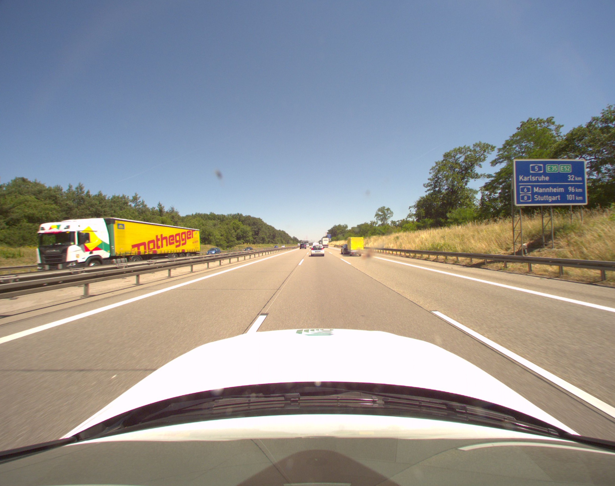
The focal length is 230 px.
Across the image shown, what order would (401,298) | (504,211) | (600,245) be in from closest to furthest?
(401,298) → (600,245) → (504,211)

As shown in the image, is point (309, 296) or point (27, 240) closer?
point (309, 296)

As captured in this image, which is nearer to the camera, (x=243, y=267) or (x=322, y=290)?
(x=322, y=290)

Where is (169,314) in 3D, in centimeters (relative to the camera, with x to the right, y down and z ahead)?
(-320, 162, 517)

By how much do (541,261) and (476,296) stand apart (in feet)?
22.0

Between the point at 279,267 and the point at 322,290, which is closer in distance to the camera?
the point at 322,290

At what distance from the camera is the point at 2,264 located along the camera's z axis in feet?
68.4

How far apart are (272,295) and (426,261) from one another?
15.4 meters

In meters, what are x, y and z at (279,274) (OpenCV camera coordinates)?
(-1.62, 1.65, 11.60)

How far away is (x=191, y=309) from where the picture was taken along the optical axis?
18.0 ft

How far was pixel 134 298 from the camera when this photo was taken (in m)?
6.70

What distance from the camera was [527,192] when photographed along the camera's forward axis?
41.3 feet

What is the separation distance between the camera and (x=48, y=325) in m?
4.46

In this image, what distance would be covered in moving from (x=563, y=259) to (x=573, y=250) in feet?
8.31

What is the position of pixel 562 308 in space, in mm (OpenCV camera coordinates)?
(5678, 1491, 5201)

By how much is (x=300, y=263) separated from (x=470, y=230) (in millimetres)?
15761

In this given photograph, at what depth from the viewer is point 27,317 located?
5.03m

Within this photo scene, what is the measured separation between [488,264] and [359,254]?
46.6ft

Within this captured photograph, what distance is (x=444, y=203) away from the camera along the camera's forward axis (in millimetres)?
46978

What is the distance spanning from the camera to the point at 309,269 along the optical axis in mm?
13771

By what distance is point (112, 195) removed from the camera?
57.4 meters

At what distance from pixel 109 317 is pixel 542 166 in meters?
19.7

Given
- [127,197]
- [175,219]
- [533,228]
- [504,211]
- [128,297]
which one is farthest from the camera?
[175,219]
